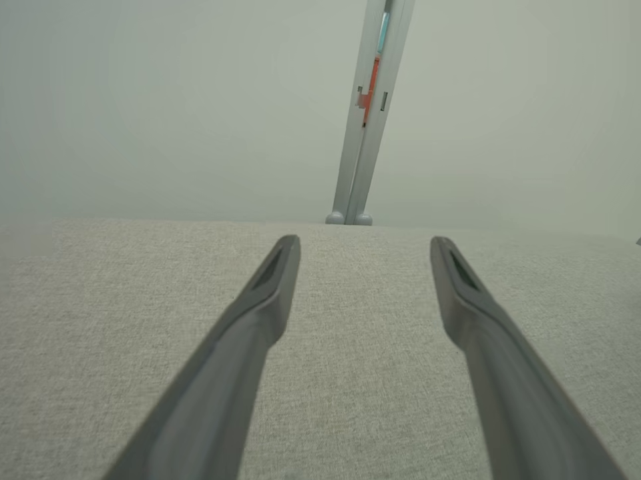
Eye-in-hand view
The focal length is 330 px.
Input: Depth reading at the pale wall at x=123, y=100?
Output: 55.4 cm.
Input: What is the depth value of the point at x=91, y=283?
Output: 26.5 cm.
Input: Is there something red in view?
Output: Yes, a small red part.
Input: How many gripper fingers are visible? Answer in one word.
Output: Two
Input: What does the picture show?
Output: Two grey gripper fingers reach over an empty, textured grey surface, with a pale wall and upright metal posts behind.
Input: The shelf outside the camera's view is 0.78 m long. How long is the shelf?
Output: 0.78 m
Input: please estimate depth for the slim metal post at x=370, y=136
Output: 64.2 cm.
